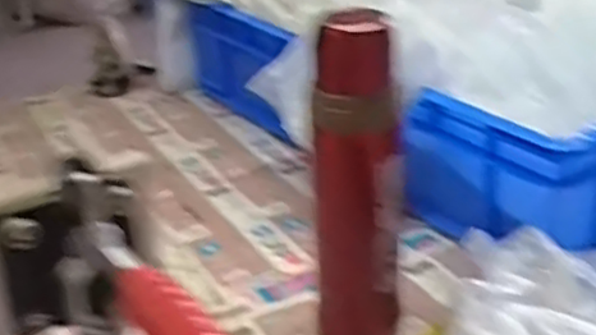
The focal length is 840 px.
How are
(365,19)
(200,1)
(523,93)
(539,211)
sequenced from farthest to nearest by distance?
(200,1), (523,93), (539,211), (365,19)

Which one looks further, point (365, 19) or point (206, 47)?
point (206, 47)

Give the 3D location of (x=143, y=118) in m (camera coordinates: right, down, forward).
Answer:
(-0.216, -0.069, 1.168)

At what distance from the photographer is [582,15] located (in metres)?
0.910

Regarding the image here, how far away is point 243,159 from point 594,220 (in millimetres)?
411

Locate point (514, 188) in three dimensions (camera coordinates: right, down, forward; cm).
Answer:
(19.3, 1.8, 75.9)

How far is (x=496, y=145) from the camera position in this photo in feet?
2.430

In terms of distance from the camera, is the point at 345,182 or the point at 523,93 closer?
the point at 345,182

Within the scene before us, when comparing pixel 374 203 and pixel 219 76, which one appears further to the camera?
pixel 219 76

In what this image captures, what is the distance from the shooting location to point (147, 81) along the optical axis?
3.903 ft

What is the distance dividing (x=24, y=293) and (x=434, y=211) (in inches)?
24.88

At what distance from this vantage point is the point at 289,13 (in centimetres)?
109.2

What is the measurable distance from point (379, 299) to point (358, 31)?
0.717 feet

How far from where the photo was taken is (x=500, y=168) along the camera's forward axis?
2.482ft

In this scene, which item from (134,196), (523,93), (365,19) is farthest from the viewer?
(523,93)

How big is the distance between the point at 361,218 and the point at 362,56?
0.398 feet

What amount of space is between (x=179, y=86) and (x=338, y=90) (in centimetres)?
59.6

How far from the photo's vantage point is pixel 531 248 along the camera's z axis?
66.5 centimetres

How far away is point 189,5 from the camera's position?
1.076m

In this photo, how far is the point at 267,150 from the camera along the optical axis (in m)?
1.035

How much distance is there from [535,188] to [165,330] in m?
0.549

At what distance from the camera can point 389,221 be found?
65.6cm

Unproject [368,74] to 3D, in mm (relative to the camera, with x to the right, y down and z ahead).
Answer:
(51, -67, 603)
